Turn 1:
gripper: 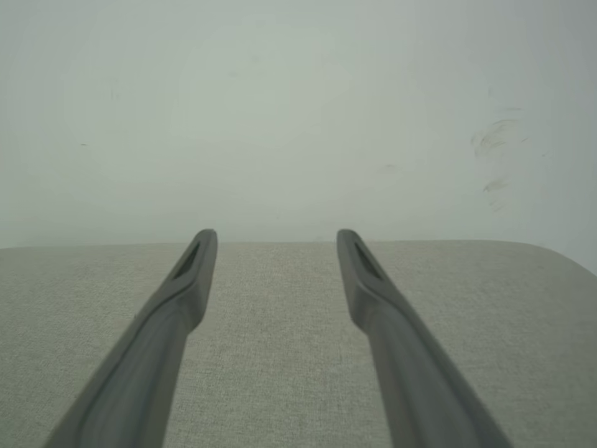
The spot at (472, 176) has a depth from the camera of 24.3 inches.
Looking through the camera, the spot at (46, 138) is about 24.8 inches away.
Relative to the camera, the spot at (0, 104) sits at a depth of 23.7 inches.
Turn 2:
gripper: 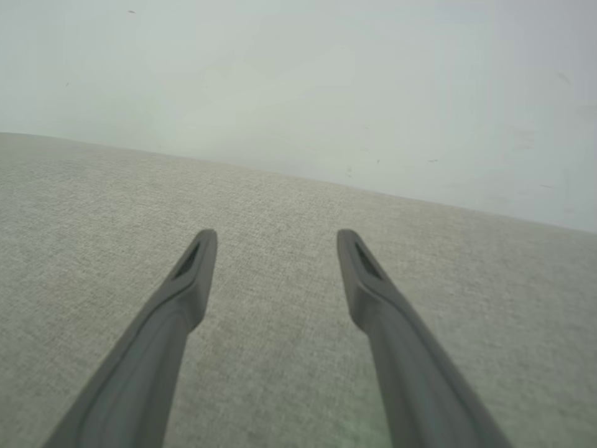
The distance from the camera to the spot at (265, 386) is 4.1 inches.
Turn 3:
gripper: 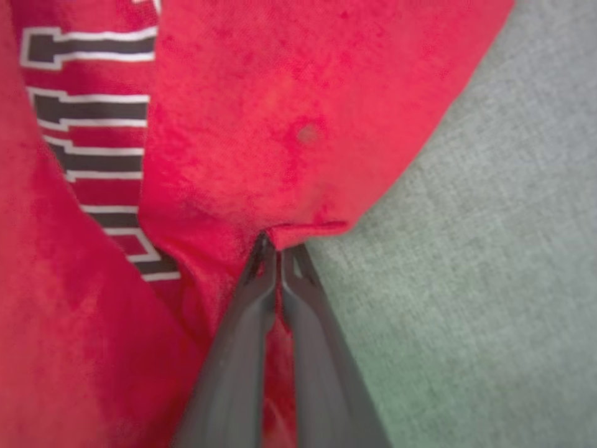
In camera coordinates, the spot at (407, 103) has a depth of 3.5 inches.
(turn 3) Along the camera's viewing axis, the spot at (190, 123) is 3.3 inches out.
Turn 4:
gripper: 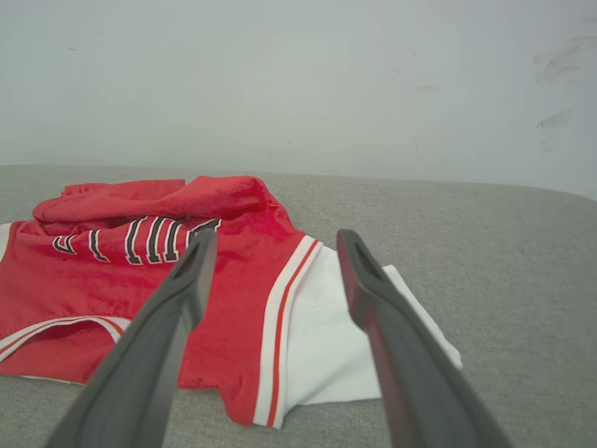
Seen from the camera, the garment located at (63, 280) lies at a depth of 9.7 inches.
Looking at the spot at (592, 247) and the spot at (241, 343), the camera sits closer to the spot at (241, 343).
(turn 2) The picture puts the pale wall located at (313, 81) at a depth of 16.7 inches.
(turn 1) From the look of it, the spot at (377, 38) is 20.8 inches from the camera.
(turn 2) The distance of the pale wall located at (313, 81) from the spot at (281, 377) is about 16.0 inches.
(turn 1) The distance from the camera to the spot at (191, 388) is 9.4 inches.
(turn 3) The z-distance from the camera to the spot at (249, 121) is 3.4 inches.
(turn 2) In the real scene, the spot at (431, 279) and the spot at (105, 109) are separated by 26.5 inches, point to point.
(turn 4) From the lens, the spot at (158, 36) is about 19.9 inches away.
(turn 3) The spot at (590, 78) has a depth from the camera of 3.7 inches.
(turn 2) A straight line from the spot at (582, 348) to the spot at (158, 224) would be 9.0 inches long.
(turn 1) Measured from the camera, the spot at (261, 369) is 10.0 inches away.
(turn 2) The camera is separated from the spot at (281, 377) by 4.2 inches.
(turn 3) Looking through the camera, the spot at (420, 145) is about 3.6 inches away.
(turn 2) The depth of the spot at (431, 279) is 6.4 inches.
